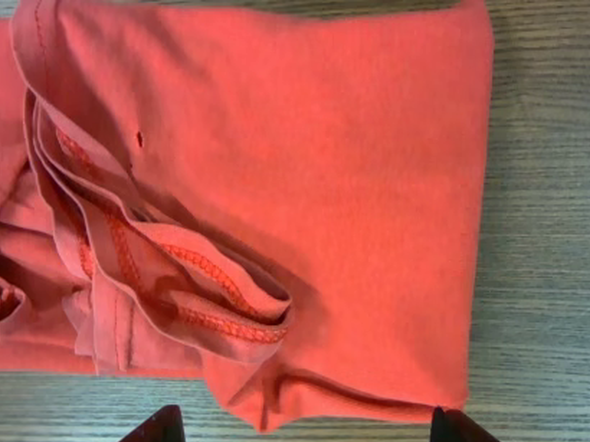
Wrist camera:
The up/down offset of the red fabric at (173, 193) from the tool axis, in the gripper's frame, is 0.8in up.
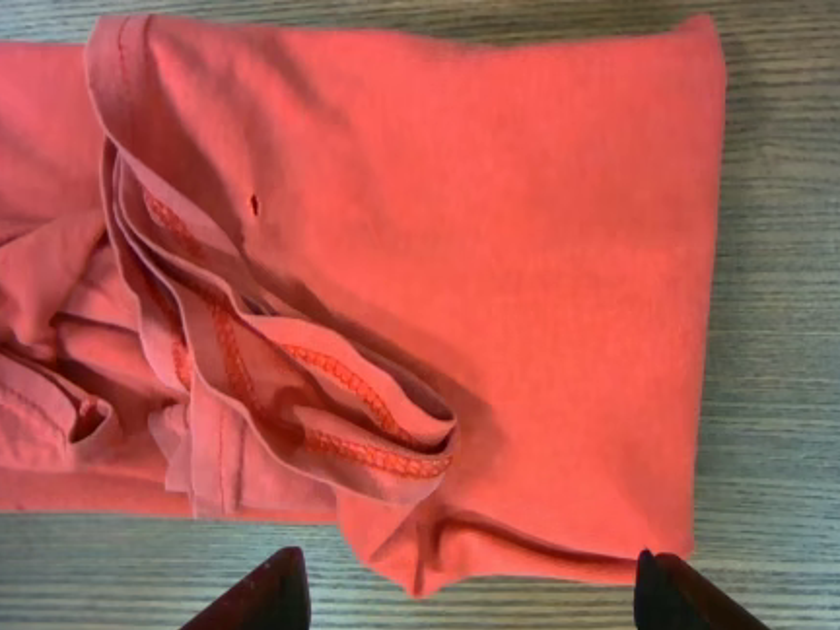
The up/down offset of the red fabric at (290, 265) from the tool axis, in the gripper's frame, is 0.7in up.
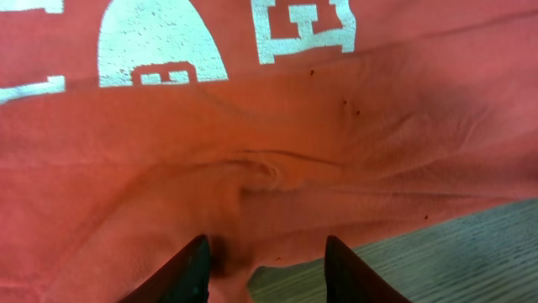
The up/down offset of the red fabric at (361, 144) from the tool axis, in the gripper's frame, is 0.5in up.
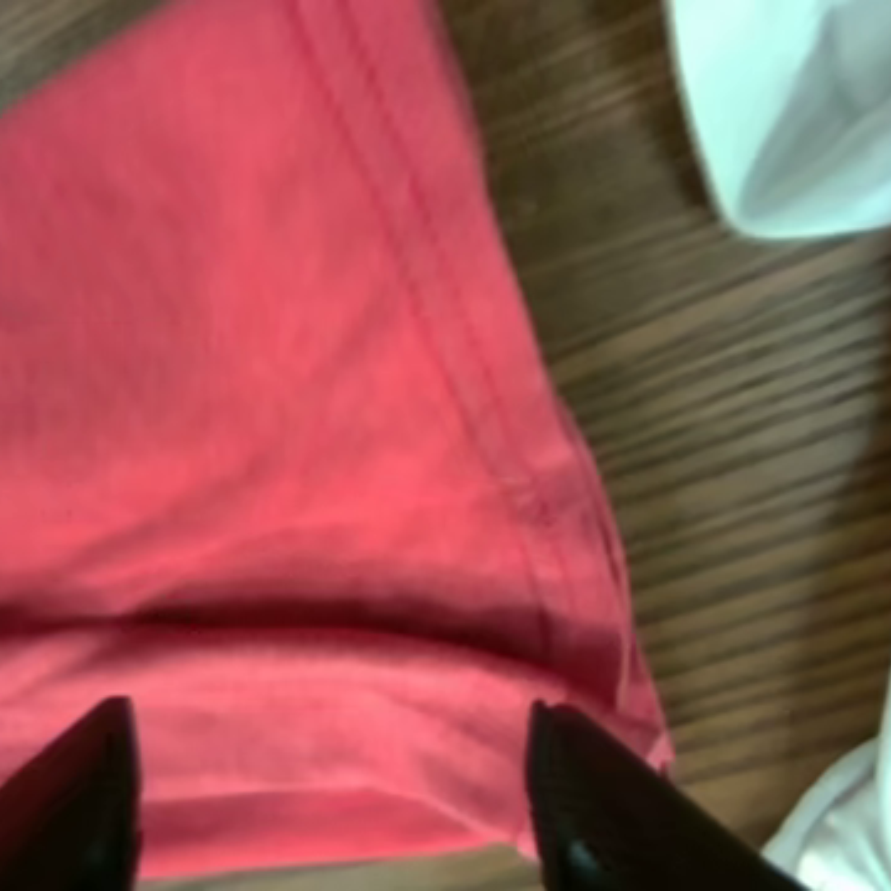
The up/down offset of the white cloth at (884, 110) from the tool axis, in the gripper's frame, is 2.7in up.
